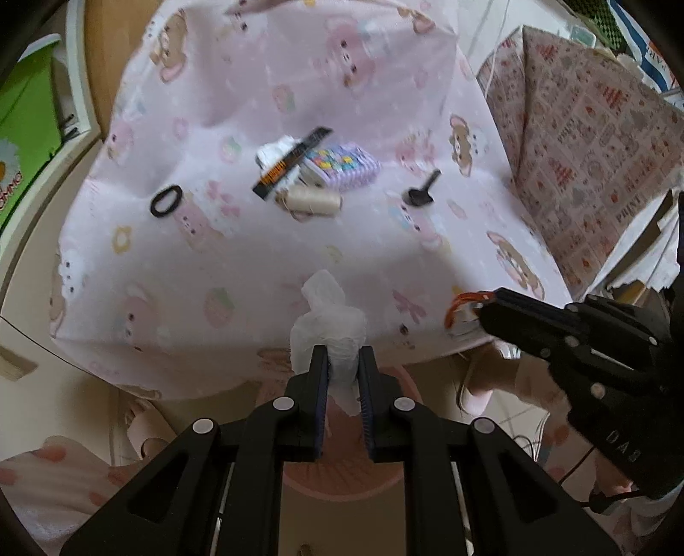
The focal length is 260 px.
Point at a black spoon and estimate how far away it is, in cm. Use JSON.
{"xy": [417, 197], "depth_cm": 26.5}
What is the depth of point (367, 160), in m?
0.251
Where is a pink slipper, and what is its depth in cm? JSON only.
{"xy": [145, 423], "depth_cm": 38.2}
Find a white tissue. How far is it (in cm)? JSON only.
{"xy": [333, 325], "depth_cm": 12.6}
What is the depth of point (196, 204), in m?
0.222
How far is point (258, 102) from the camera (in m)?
0.214
